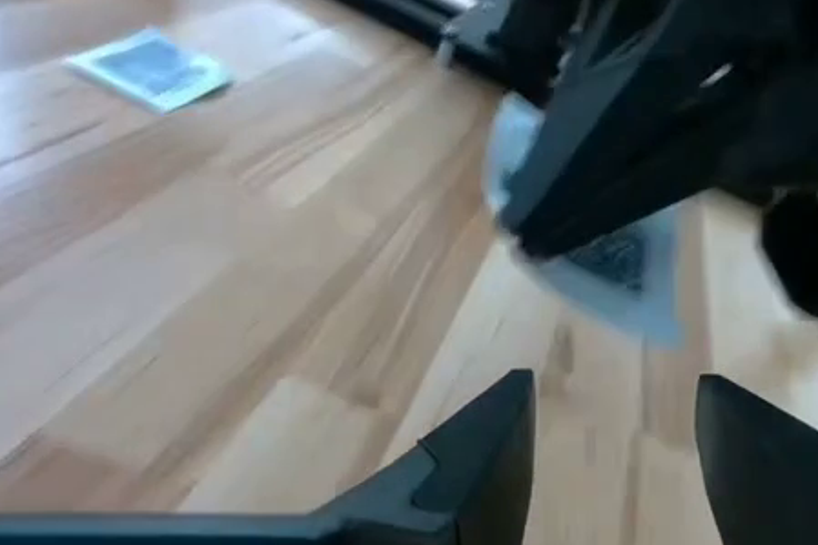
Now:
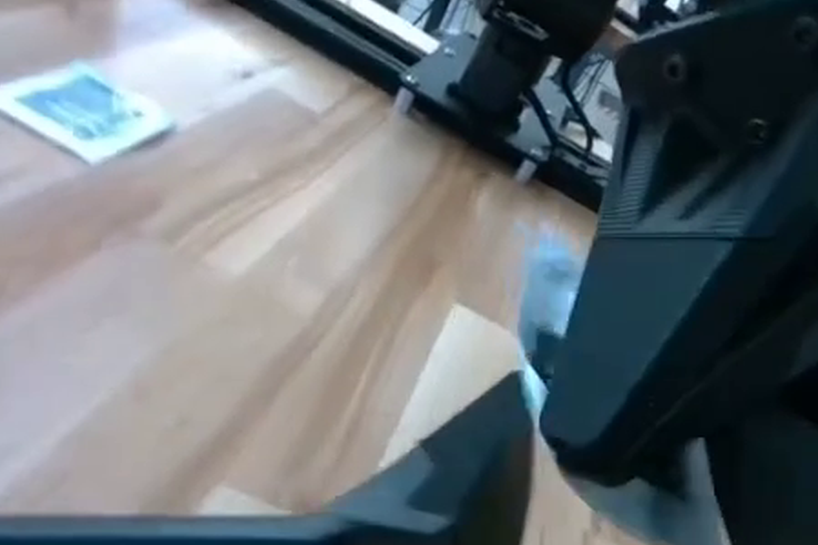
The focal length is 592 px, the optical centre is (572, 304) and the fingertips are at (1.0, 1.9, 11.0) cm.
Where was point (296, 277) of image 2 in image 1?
[351, 206]
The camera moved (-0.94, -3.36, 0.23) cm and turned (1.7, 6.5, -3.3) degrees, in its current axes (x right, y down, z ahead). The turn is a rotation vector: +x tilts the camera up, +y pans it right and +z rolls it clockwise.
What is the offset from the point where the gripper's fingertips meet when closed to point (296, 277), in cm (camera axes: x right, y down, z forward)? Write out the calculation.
In image 1: (351, 206)
Lens distortion: small
Without the rotation = (351, 206) rotated by (-1.7, -6.5, 3.3) degrees = (278, 204)
Disparity in y = 204 - 277 = -73 px
Pixels from centre = 204 - 304 = -100 px
Depth = (focal length × move down - pixels from centre × move ahead) / disparity = (592 × (-3.36) - (-100) × 0.23) / (-73) = (-1989.12 - (-23)) / (-73) = -1966.12 / (-73) = 26.9 cm
Right of the camera = (x - centre x) × depth / focal length = (296 - 572) × 26.9 / 592 = -12.5 cm
Down from the camera = (y - centre y) × depth / focal length = (277 - 304) × 26.9 / 592 = -1.2 cm
From the fingertips = (right, down, depth) - fingertips = (-12.5, -1.2, 26.9) - (1.0, 1.9, 11.0) = (-13.5, -3.1, 15.9) cm
Between the fingers? no
